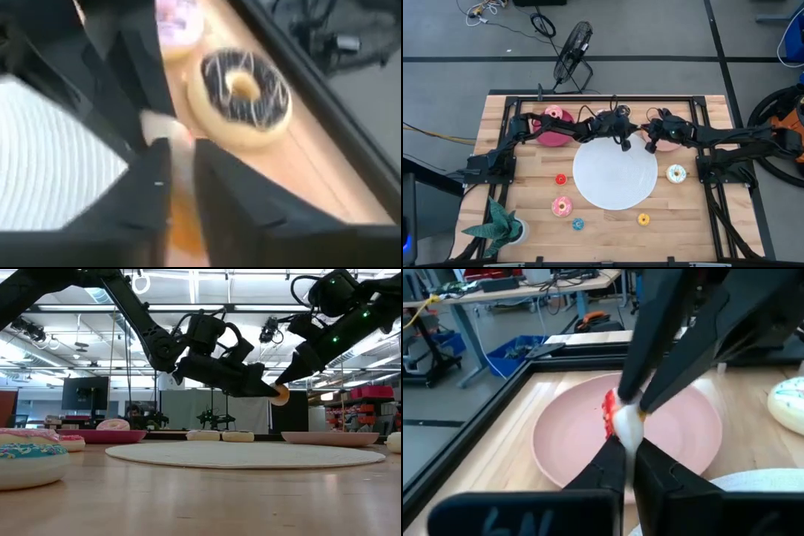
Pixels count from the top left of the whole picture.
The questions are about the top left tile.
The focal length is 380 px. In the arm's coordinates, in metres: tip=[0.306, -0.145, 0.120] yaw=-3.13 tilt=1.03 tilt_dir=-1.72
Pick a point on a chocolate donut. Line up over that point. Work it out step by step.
Chocolate donut: at (242, 100)
Going straight down, the gripper lands at: (111, 262)
Error right in the picture ≈ 0.082 m
Error up in the picture ≈ 0.107 m
Picture right, in the arm's axes = (cos(yaw), sin(yaw)) = (cos(-3.13), sin(-3.13)) = (-1.000, -0.012)
Picture up, in the arm's axes = (-sin(yaw), cos(yaw)) = (0.012, -1.000)
Move = error right × picture right + error up × picture up = 0.082 × (-1.000, -0.012) + 0.107 × (0.012, -1.000) = (-0.081, -0.108) m
Goal = tip + move = (0.306, -0.145) + (-0.081, -0.108) = (0.225, -0.253) m
Length of the move = √((-0.081)² + (-0.108)²) = 0.135 m
Lined up already (within 0.02 m)? 0.135 ≥ 0.02, so no
